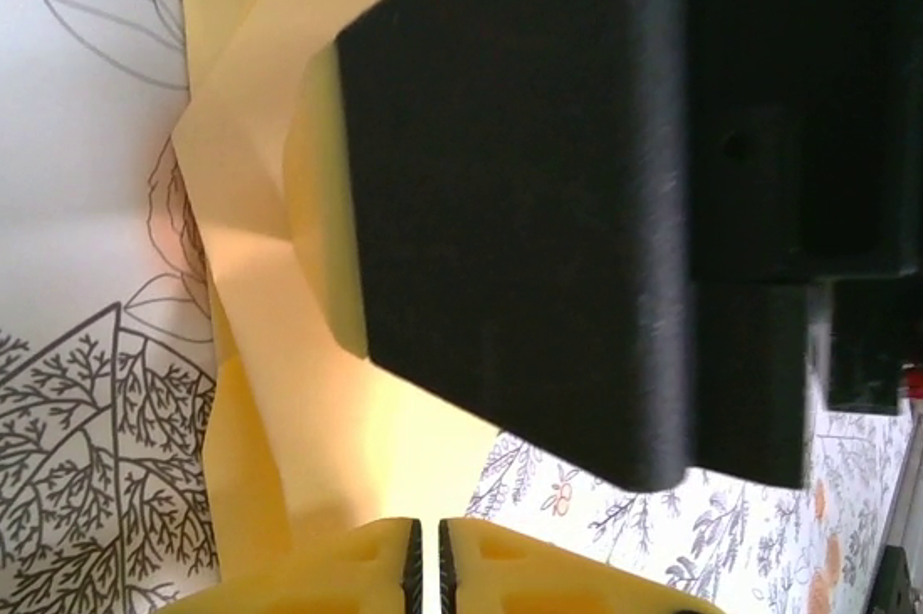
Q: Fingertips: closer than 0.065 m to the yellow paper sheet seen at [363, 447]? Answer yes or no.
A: yes
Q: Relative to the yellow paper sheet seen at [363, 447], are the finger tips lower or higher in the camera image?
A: lower
